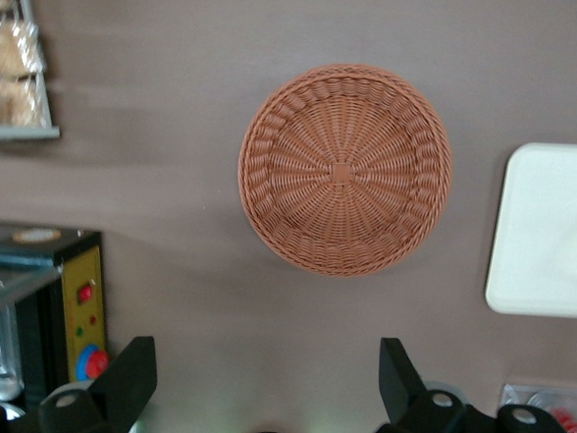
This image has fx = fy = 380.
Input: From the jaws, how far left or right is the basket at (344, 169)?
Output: 82 mm to the right
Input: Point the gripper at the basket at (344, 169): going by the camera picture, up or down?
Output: Up
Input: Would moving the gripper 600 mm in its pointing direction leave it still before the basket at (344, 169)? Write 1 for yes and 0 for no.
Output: 0
